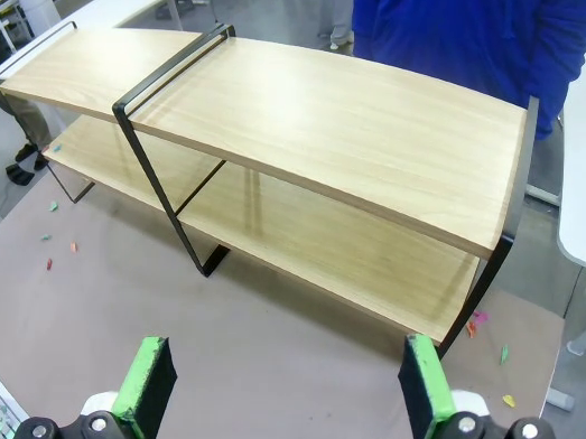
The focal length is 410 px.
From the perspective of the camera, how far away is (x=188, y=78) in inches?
18.21

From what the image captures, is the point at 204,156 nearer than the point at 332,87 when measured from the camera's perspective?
No

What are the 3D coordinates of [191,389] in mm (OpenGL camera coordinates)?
(-153, -258, -564)

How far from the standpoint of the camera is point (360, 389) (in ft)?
1.778

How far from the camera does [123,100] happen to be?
1.378ft

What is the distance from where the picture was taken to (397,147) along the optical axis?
353mm

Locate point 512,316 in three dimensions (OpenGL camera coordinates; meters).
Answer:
(0.353, -0.150, -0.569)

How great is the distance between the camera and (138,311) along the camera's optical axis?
2.156 ft

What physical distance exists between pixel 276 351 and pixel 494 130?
1.420 ft

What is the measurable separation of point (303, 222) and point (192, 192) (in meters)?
0.182

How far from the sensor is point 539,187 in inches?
61.42

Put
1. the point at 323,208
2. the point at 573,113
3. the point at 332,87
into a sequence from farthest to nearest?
the point at 573,113
the point at 323,208
the point at 332,87

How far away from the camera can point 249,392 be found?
555 mm

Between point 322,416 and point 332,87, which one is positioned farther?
point 322,416

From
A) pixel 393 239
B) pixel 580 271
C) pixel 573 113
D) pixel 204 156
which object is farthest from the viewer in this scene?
pixel 580 271

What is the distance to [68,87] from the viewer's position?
506 millimetres

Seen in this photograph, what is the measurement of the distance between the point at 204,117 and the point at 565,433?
1370mm

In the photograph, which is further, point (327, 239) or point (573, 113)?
point (573, 113)

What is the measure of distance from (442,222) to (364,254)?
202 mm

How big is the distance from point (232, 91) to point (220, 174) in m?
0.198

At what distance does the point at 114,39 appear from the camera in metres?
0.583

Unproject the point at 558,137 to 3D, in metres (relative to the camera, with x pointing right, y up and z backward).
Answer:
(1.365, 0.433, -1.739)

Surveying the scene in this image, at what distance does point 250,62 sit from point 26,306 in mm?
648
